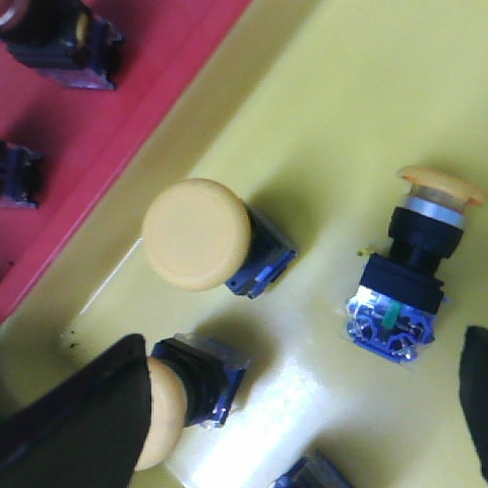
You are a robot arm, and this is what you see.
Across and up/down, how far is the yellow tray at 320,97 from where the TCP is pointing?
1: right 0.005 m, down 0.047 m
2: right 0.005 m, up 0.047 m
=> 2
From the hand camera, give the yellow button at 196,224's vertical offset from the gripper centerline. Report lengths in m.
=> up 0.015 m
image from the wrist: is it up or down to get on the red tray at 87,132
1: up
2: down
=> 1
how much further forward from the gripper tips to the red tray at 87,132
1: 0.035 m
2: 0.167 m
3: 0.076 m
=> 2
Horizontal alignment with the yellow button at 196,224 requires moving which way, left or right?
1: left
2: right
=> 1
